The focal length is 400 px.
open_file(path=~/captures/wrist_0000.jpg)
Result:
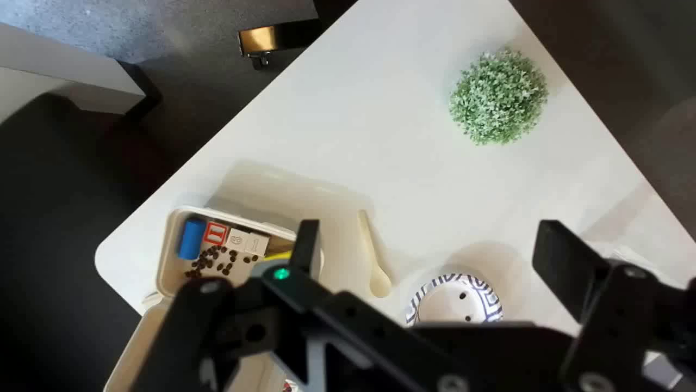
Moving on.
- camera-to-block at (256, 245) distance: 61.3 centimeters.
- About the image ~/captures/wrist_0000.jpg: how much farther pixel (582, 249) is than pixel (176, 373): 5.2 centimeters.
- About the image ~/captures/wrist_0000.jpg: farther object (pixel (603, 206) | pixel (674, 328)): Pixel (603, 206).
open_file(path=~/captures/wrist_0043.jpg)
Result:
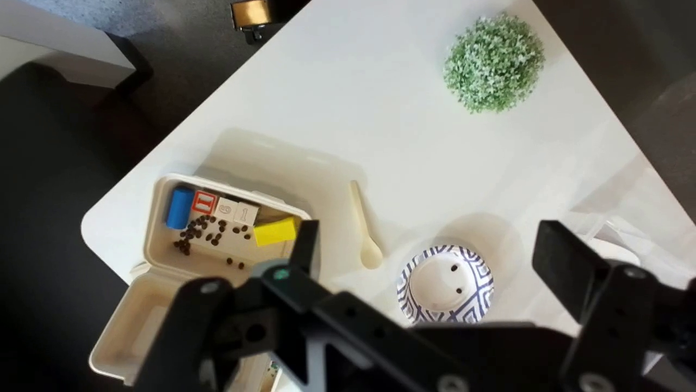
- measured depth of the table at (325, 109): 60.6 centimeters.
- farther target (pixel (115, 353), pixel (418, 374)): Pixel (115, 353).
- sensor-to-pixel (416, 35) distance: 58.4 centimeters.
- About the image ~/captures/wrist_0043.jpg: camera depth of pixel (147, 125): 134.2 centimeters.
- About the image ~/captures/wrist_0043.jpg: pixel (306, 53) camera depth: 59.0 centimeters.
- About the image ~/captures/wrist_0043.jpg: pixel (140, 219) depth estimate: 63.7 centimeters.
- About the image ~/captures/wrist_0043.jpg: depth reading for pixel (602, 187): 62.6 centimeters.
